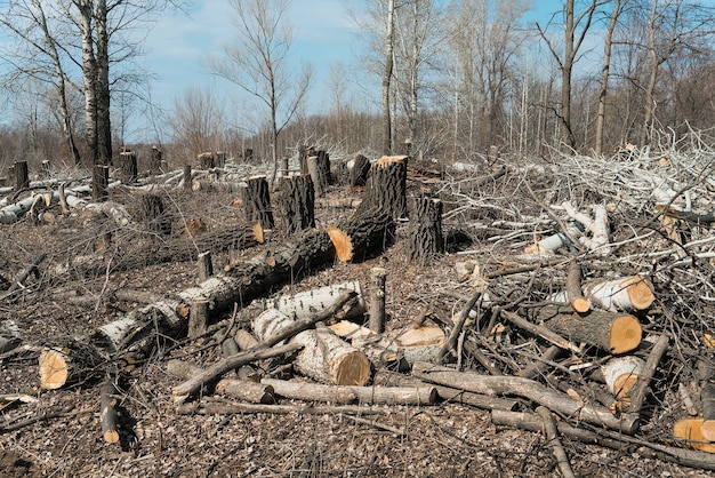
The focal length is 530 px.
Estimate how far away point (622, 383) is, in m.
3.562
